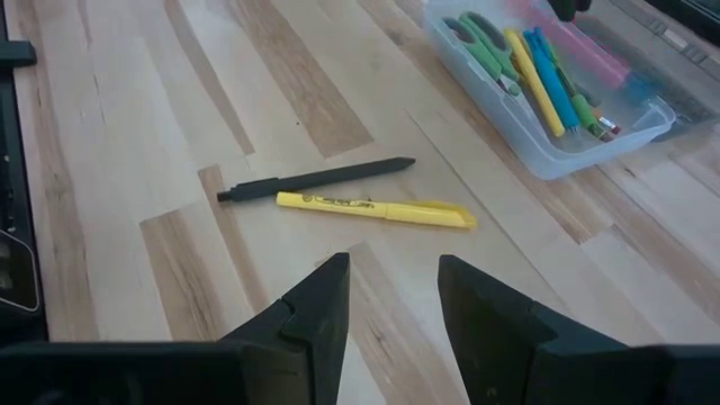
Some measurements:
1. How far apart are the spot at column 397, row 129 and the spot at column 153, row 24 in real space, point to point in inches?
Around 10.0in.
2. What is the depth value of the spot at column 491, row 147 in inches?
Around 12.1in.
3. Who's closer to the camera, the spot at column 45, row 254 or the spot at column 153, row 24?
The spot at column 45, row 254.
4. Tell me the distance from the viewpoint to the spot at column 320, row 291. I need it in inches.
Around 3.1in.
